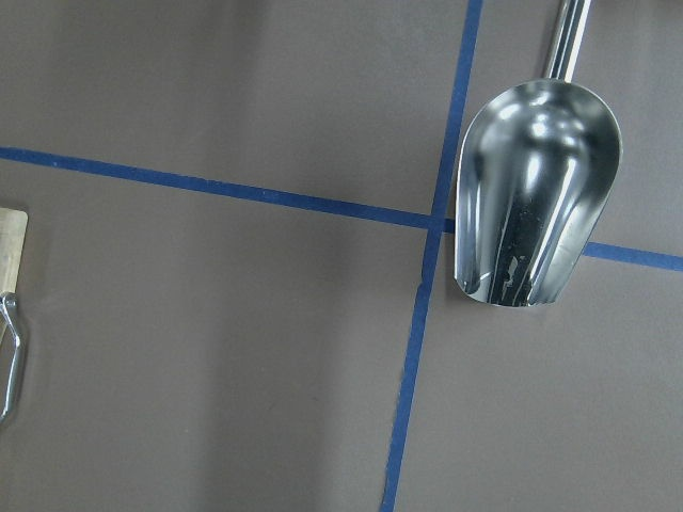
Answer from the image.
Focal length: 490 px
> How far is point (237,277) from the metal scoop located at (534,191) (millimeters)? Tell me briefly.
Just about 213 mm.
> I'd like the distance from the camera to the metal scoop located at (534,191). Give it in millimeters. Tell me briefly.
Approximately 319 mm.
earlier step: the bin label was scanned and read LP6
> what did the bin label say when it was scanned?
LP6
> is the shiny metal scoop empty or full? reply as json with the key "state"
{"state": "empty"}
> How far off is point (259,305) from whoever took this picture (millimeters)? Tell me briefly.
Maybe 359 mm.
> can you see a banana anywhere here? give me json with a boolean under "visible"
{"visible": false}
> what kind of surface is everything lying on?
flat grey surface with blue lines
> How far from point (259,305) is point (172,114) (millimeters)? Tell me briefly.
approx 156 mm
